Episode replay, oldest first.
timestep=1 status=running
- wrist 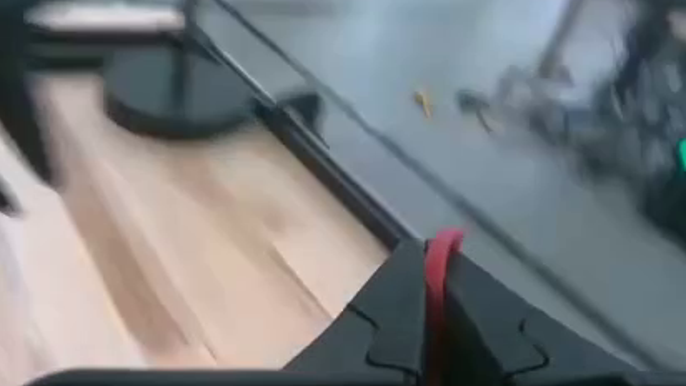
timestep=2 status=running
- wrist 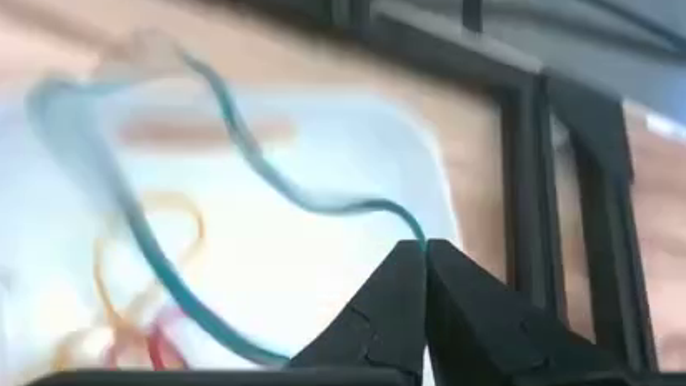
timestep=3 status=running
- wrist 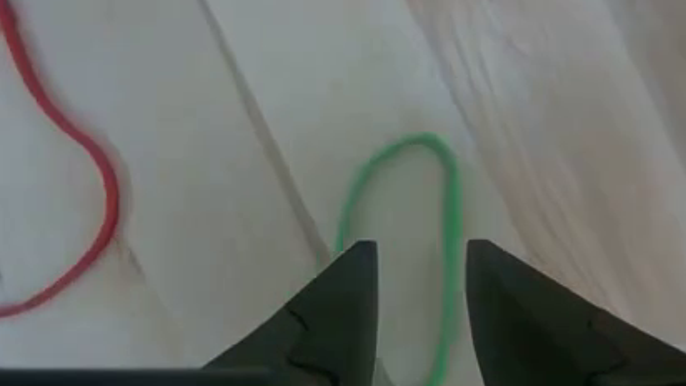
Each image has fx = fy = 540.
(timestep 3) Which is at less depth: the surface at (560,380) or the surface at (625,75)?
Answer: The surface at (560,380).
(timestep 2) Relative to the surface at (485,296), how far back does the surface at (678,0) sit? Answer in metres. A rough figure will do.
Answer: By about 2.1m.
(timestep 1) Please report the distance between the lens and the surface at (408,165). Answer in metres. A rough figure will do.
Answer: The depth is 2.5m.
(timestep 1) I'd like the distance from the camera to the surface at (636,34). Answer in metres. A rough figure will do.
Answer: That's 2.8m.
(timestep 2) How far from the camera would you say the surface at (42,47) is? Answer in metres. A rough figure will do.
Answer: Close to 0.2m.
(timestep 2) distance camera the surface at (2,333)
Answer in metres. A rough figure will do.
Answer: Roughly 0.2m.
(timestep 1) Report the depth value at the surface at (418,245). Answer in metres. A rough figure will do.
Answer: Somewhere near 0.1m.
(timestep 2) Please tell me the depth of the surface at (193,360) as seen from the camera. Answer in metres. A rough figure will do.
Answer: Close to 0.2m.
